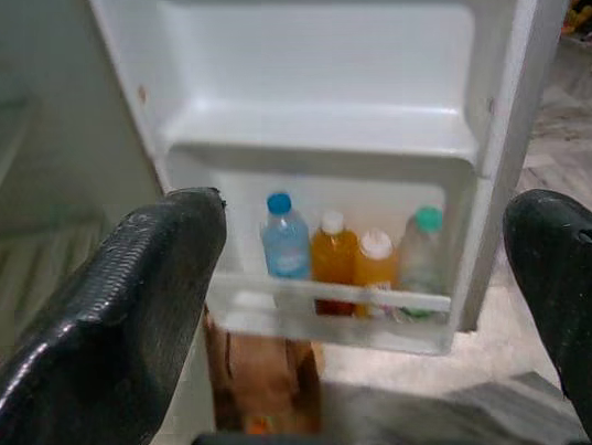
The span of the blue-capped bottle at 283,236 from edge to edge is 5.8 cm.
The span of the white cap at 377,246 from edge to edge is 3.8 cm.
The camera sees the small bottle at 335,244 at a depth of 55.4 cm.
